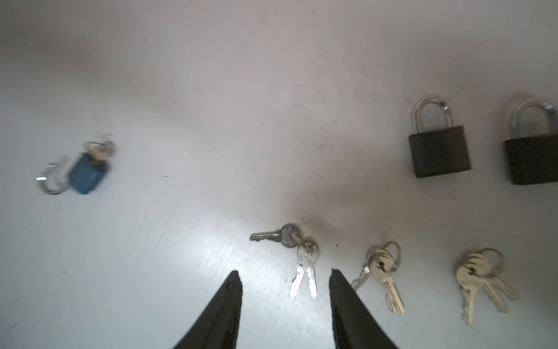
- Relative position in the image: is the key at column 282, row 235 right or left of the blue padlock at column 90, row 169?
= right
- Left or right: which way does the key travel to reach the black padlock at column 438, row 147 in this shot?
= right
